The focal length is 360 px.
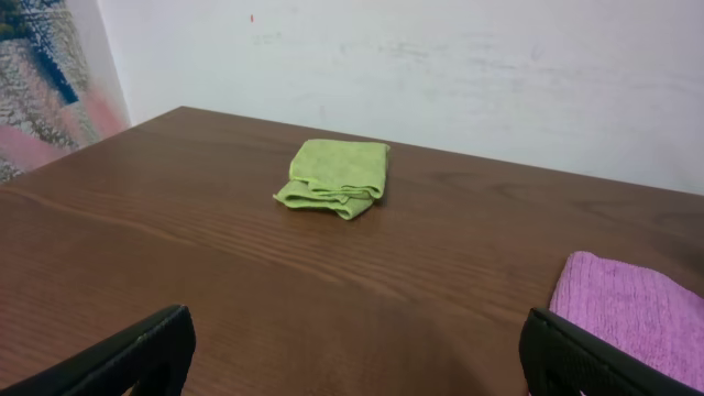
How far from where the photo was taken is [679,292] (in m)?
0.349

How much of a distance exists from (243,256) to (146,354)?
29.4 centimetres

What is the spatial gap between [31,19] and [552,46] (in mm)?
858

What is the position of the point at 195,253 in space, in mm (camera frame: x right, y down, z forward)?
(-161, 56, 359)

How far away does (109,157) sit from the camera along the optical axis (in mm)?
519

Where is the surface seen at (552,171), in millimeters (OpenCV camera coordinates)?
(317, -44, 570)

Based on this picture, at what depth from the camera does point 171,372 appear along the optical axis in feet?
0.280

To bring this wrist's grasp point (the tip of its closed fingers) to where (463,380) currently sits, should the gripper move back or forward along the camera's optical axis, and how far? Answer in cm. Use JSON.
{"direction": "forward", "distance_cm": 16.8}

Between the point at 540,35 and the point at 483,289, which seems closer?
the point at 483,289

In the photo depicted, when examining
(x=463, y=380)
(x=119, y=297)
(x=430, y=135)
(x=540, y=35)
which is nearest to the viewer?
(x=463, y=380)

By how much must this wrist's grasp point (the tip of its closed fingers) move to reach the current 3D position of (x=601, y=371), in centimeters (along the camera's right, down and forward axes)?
(4.7, -0.2, -3.0)

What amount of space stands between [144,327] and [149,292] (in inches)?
11.01

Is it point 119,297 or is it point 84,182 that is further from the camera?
point 84,182

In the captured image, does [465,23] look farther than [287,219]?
Yes

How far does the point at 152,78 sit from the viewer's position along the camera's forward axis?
2.470ft

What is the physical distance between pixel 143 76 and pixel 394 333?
0.767m

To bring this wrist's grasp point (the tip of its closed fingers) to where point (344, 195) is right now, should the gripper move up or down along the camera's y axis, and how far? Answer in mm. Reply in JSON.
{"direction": "up", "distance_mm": 38}

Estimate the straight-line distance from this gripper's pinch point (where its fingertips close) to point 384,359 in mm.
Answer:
201

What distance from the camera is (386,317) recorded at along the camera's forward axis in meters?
0.307

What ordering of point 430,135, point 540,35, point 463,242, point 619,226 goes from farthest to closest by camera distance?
point 430,135 > point 540,35 > point 619,226 > point 463,242

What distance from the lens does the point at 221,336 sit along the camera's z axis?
0.282 metres

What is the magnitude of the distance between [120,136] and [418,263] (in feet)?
1.720

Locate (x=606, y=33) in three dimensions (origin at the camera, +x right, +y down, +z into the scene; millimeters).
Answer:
(349, -229, 491)

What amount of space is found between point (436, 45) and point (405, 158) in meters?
0.184

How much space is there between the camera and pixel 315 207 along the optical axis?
0.419 metres

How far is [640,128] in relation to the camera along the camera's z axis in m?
0.530

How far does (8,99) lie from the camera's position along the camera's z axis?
609 millimetres
